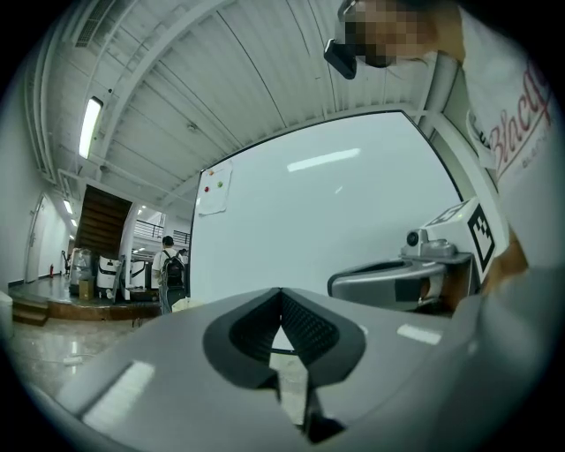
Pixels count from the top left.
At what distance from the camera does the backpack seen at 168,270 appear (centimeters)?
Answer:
142.9 cm
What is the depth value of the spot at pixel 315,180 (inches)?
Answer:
16.9 in
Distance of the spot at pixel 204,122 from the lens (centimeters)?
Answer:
127.1 cm
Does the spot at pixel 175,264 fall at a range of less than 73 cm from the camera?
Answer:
no
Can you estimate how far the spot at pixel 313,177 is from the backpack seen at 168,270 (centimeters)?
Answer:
208.4 cm
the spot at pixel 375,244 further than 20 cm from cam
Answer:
yes
